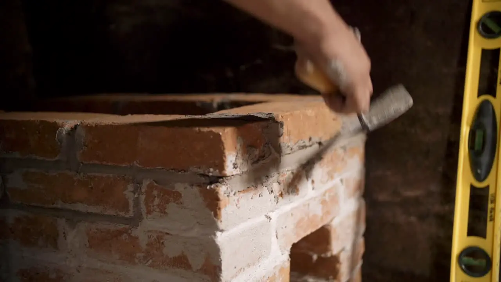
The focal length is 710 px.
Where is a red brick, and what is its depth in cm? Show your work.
Location: (172, 142)
Edges: (82, 141), (268, 145)
Apparent span = √((268 − 82)² + (145 − 141)²) = 186 px
Real span ≈ 27.0 cm
Depth = focal length × real span ÷ apparent span = 710 × 27.0 ÷ 186 = 103.1 cm
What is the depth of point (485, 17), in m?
1.36
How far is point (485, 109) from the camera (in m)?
1.37
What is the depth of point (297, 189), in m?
1.18
